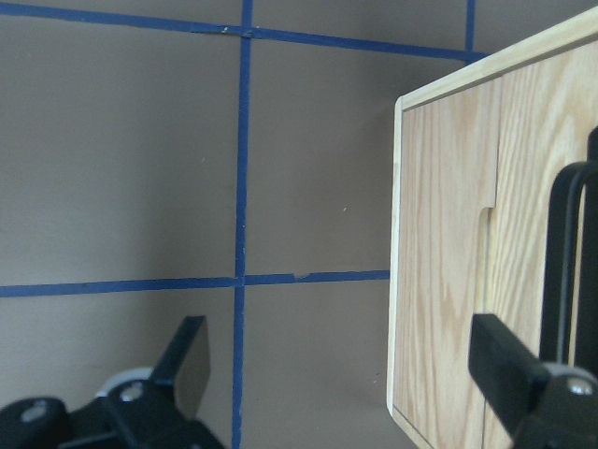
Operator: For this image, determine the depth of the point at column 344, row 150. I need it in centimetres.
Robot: 44.5
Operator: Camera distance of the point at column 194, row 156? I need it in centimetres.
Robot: 41.0
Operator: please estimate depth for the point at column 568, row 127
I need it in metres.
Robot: 0.240
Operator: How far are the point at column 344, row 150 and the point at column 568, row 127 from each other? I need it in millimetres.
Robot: 232
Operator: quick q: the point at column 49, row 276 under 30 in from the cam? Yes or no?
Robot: yes
